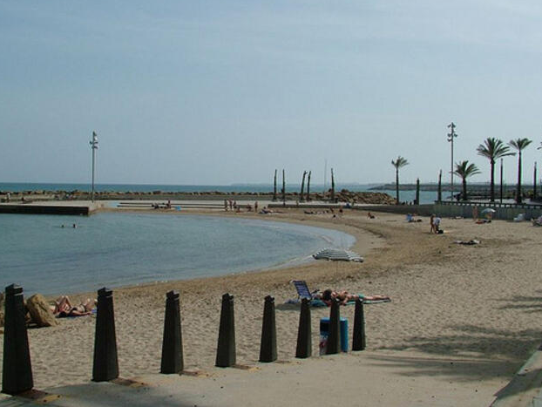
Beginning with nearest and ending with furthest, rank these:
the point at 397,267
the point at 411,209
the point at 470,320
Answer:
1. the point at 470,320
2. the point at 397,267
3. the point at 411,209

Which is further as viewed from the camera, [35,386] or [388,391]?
[35,386]

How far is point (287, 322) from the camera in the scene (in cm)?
1193

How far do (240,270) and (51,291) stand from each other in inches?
316

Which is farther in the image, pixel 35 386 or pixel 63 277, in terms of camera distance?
pixel 63 277

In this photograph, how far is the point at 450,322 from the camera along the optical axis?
1136 cm

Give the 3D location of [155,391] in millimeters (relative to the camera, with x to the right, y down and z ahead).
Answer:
(-1012, 1648, 4899)

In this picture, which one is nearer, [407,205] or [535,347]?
[535,347]

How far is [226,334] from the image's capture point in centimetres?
709

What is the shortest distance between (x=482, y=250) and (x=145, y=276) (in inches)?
592

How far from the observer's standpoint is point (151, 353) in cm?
938

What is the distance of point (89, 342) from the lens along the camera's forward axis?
34.5ft

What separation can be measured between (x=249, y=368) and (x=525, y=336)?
555cm

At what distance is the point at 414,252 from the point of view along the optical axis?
2739 cm

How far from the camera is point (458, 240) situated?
30.8 meters

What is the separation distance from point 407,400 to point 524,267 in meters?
16.3

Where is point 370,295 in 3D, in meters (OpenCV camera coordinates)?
(2.65, 2.44, 15.19)

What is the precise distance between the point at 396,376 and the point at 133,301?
35.2 feet

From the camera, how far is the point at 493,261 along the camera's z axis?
2163 centimetres

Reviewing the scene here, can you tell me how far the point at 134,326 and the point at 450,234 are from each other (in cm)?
2757

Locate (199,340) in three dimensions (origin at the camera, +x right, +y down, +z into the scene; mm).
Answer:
(-1327, 2552, 10466)

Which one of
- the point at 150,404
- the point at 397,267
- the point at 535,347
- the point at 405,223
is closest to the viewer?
the point at 150,404

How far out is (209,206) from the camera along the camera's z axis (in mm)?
76917
